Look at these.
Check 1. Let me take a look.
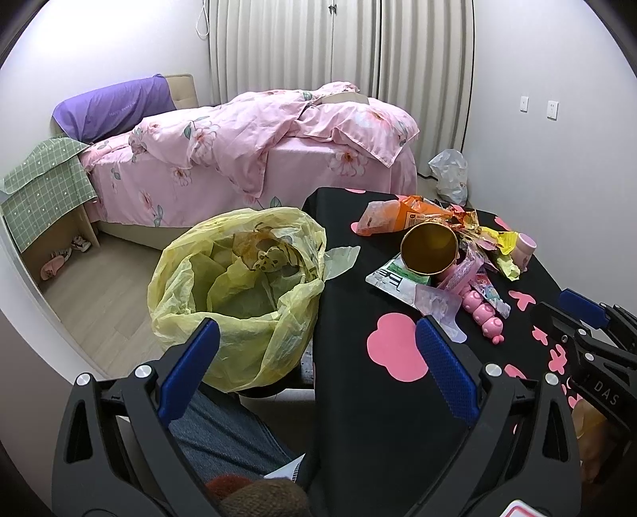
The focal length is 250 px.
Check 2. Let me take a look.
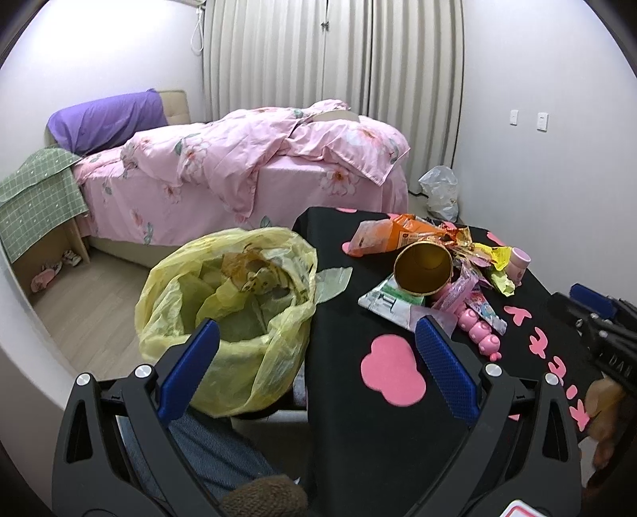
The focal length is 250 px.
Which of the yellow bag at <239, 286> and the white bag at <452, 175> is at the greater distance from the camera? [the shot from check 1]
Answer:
The white bag, by depth.
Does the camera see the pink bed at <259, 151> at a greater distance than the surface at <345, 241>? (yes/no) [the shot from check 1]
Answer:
yes
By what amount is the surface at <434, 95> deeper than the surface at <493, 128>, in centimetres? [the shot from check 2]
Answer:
59.6 centimeters, approximately.
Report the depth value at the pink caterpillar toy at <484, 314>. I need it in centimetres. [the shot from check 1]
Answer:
The camera is 25.4 centimeters from the pink caterpillar toy at <484, 314>.
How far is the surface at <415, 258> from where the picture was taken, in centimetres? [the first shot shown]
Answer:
It's 29.8 centimeters away.
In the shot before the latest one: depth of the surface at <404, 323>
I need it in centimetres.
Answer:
About 26.5 centimeters.
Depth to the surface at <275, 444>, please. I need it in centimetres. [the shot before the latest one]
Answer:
I'd say 24.3 centimeters.
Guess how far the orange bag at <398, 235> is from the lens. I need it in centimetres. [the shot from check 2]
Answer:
32.7 centimeters, roughly.
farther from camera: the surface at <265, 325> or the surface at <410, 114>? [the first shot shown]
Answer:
the surface at <410, 114>
